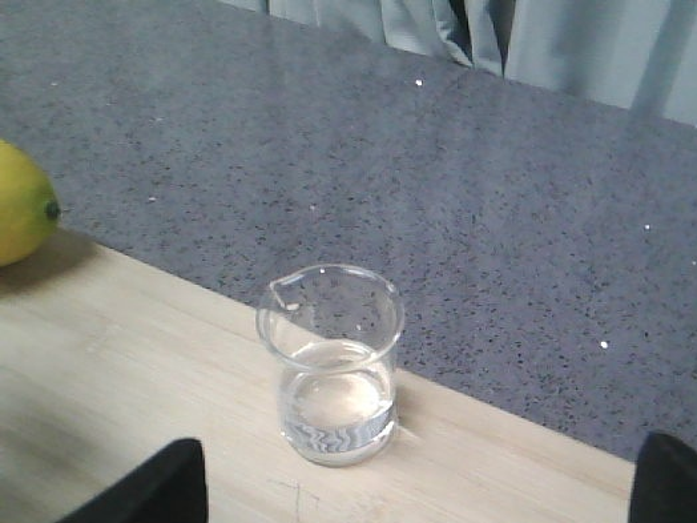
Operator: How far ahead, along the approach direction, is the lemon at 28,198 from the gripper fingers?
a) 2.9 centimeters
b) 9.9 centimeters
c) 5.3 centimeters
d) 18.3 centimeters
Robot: d
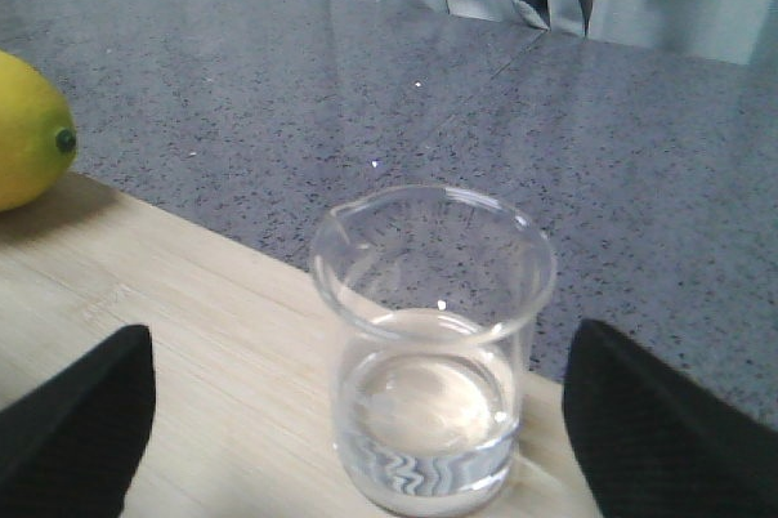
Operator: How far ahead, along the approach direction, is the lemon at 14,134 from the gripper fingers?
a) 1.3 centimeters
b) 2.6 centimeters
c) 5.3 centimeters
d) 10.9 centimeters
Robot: d
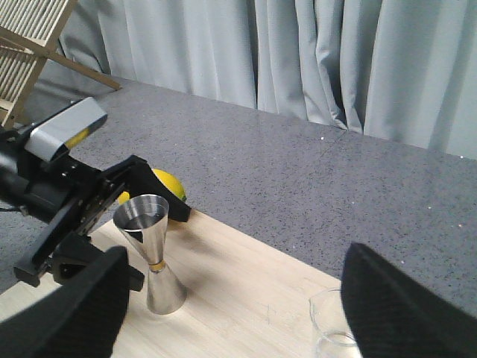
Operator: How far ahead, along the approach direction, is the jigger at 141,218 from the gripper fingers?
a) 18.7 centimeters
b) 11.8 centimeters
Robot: a
